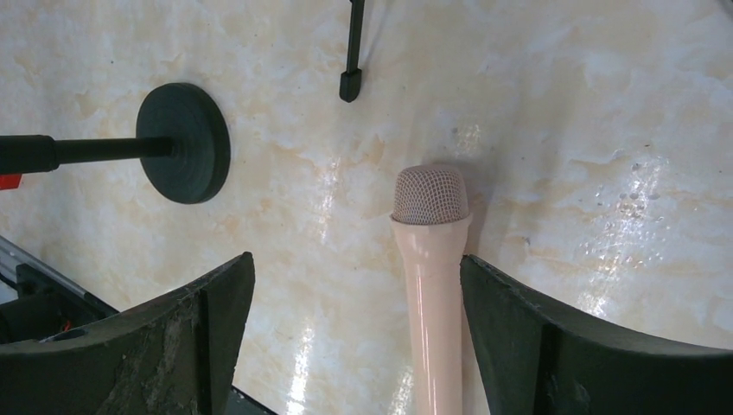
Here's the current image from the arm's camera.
<question>From this vantage point, how far off is the surface at (306, 36)? Reply in plain English.</question>
<answer>The estimated depth of the surface at (306, 36) from the camera is 10.7 inches.</answer>
<question>Tell me the distance from the viewpoint to the surface at (28, 179). Reply in plain English.</question>
<answer>The estimated depth of the surface at (28, 179) from the camera is 19.5 inches.</answer>
<question>Nearer to camera: the surface at (301, 308), or the surface at (117, 256)? Reply in plain English.</question>
<answer>In this photo, of the surface at (301, 308) and the surface at (117, 256), the one closer to the camera is the surface at (301, 308).</answer>
<question>Is the surface at (505, 23) nearer to the camera than the surface at (295, 70), or the other way round? Reply in plain English.</question>
<answer>For the surface at (295, 70) versus the surface at (505, 23), closer to the camera is the surface at (505, 23).</answer>
<question>How long would a straight line from the surface at (301, 308) to the surface at (117, 256) be? Reply in plain English.</question>
<answer>Going straight from the surface at (301, 308) to the surface at (117, 256) covers 10.3 inches.</answer>
<question>Guess how far the surface at (233, 342) is from the lens. Reply in plain English.</question>
<answer>The z-distance from the camera to the surface at (233, 342) is 4.9 inches.</answer>
